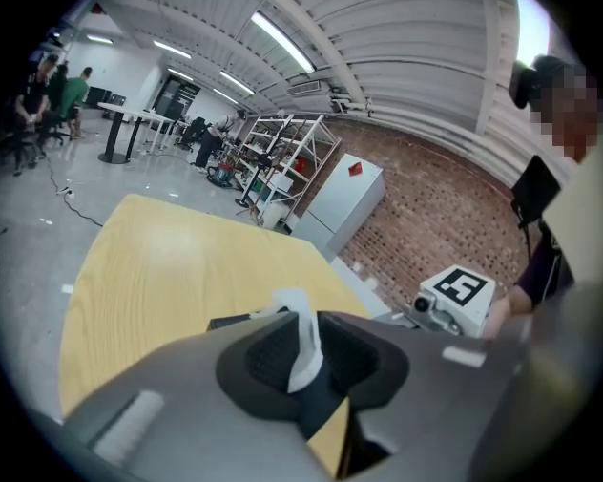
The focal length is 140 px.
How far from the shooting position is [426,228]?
1391 millimetres

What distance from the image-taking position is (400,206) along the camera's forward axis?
1.622 metres

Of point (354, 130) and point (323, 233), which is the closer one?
point (323, 233)

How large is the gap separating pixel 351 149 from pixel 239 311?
2.787 m

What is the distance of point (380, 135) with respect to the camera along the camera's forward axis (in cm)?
185.6

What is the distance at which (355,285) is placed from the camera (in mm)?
1854

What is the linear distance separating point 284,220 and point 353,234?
1.418 metres

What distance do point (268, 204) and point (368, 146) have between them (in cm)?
195.0

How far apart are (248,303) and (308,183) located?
8.656ft

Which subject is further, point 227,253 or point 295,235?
point 295,235

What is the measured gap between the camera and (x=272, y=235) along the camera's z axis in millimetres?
462

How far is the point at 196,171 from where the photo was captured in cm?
260.9

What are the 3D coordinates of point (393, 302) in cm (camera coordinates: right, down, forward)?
(113.9, 76.3, 152.1)

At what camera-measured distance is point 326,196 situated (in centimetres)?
164.5

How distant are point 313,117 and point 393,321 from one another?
13.746ft

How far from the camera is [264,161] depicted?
2219 mm

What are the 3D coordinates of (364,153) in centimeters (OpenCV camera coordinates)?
(102.5, -143.7, 201.1)

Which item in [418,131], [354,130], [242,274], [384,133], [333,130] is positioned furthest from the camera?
[333,130]

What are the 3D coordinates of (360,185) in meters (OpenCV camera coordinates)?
(0.619, -0.589, 1.401)

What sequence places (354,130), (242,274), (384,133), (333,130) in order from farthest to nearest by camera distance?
(333,130) > (354,130) > (384,133) > (242,274)

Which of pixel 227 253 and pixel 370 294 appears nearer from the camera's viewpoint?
pixel 227 253

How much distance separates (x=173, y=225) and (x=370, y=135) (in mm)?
2856

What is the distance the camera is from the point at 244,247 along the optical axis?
0.325 meters
